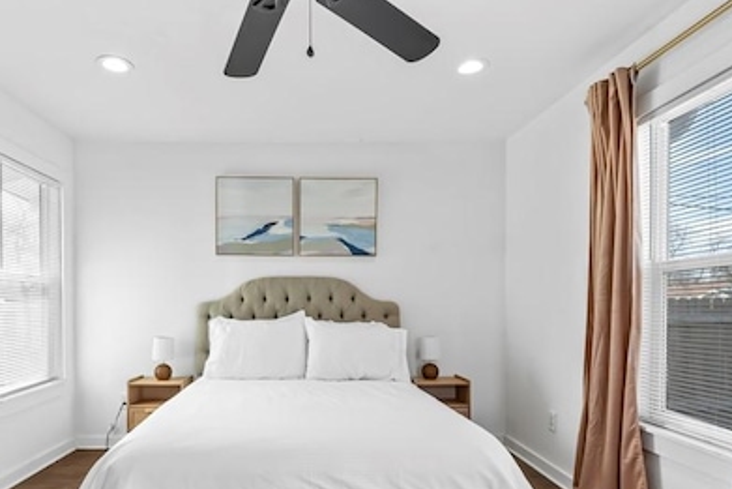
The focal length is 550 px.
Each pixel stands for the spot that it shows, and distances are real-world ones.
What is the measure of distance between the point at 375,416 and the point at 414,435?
30 cm

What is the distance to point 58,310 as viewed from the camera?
3827 mm

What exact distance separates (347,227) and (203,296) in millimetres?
1262

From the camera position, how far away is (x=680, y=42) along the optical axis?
2626 mm

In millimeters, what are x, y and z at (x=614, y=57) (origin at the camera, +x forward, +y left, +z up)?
(3161, -1271, 953)

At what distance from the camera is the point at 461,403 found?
3.96 metres

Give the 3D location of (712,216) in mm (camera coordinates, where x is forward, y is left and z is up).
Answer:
(2543, -1444, 101)

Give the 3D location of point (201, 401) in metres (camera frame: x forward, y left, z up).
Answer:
(2.61, 0.83, -0.79)

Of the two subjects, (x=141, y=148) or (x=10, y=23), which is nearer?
(x=10, y=23)

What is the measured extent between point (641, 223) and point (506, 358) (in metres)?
1.87

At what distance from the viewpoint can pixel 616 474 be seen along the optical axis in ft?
8.94

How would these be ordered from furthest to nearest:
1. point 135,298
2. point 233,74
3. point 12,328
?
point 135,298
point 12,328
point 233,74

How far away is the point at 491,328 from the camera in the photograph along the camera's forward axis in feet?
14.6

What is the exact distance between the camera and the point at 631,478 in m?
2.63

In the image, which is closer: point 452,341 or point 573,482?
point 573,482

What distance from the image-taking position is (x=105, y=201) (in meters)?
4.17

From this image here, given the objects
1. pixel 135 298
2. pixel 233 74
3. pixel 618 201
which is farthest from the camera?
pixel 135 298

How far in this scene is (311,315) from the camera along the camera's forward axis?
163 inches

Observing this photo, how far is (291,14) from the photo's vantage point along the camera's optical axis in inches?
99.0

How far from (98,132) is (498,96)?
9.33 feet

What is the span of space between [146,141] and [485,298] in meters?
2.95

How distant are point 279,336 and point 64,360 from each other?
172 centimetres
